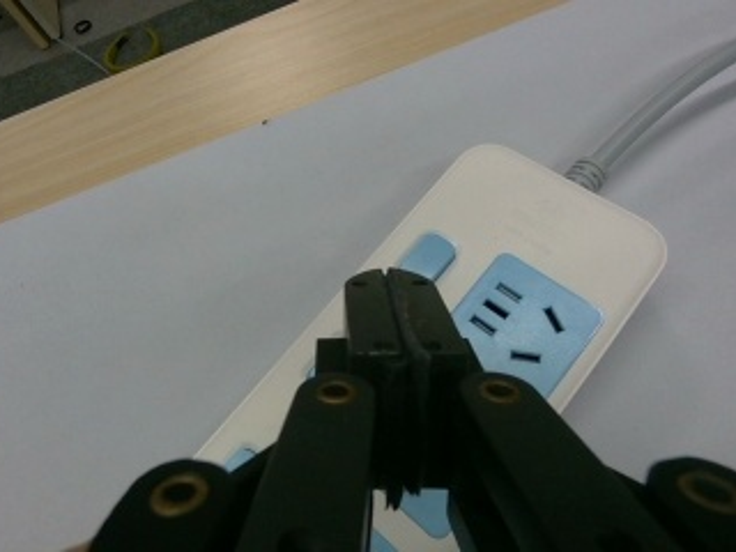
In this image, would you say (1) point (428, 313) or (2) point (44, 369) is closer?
(1) point (428, 313)

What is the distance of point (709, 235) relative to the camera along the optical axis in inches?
7.09

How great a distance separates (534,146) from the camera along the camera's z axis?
8.02 inches

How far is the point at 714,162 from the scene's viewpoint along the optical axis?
7.54 inches

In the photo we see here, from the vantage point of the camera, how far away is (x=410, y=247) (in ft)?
0.511

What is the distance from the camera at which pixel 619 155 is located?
17.7cm

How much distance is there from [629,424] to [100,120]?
0.290 m

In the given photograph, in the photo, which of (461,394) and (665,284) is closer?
(461,394)

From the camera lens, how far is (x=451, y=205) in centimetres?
16.2

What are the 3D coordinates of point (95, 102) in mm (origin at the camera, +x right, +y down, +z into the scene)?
(-157, -100, 279)

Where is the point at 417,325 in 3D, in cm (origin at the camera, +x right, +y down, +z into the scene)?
(0.9, 0.9, 8.9)

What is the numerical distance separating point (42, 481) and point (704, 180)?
0.264 metres

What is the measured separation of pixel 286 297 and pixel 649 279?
120 mm

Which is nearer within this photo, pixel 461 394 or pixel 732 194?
pixel 461 394

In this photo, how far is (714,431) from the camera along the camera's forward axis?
0.154 meters

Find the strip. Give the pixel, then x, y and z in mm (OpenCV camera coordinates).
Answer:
(502, 334), at (38, 16, 142)

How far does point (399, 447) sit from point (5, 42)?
177.2 centimetres

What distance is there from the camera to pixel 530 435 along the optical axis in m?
0.063
